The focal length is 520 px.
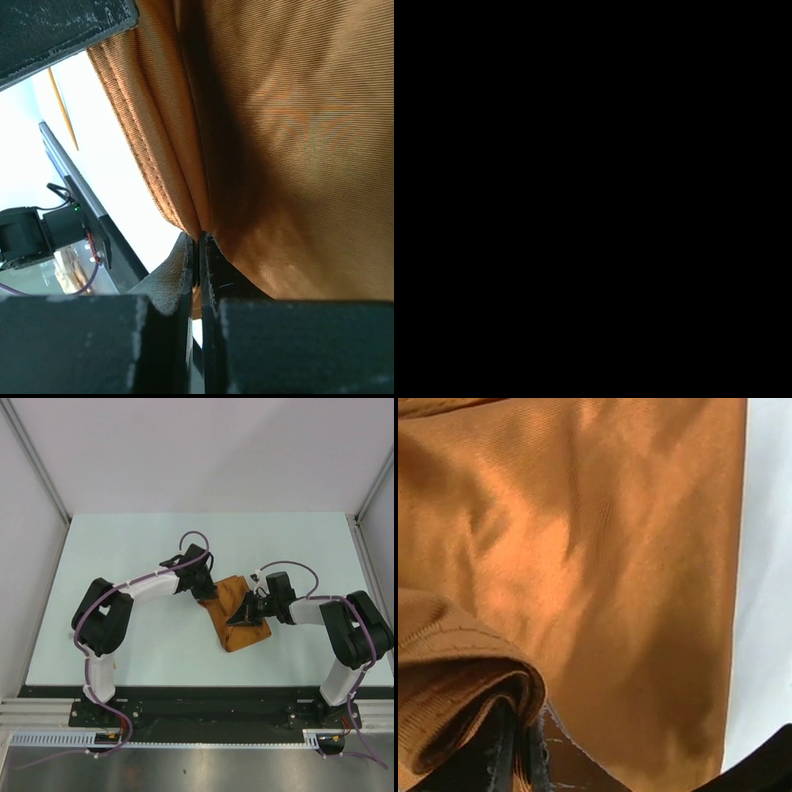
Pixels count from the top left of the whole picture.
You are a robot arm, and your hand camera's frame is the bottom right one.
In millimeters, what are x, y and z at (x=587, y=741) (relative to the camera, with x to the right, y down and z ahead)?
(-4, 69, 241)

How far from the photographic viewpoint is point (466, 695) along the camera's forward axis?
0.11 metres

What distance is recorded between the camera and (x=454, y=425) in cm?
15.2

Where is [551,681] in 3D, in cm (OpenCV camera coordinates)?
(-1.9, 3.6, 21.7)

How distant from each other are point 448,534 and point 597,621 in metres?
0.08

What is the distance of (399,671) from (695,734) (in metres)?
0.20

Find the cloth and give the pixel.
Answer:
(562, 548)

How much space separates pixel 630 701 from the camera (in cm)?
24.8

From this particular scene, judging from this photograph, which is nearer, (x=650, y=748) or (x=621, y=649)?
(x=621, y=649)

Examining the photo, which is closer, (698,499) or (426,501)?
(426,501)

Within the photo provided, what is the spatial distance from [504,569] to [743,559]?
13.1 cm

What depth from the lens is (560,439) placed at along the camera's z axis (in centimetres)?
17.9

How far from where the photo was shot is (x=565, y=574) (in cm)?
20.2

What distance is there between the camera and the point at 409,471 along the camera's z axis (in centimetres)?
15.0

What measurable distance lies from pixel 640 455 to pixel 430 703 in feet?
0.43

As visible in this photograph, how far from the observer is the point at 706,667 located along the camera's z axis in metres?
0.27

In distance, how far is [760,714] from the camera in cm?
34.5
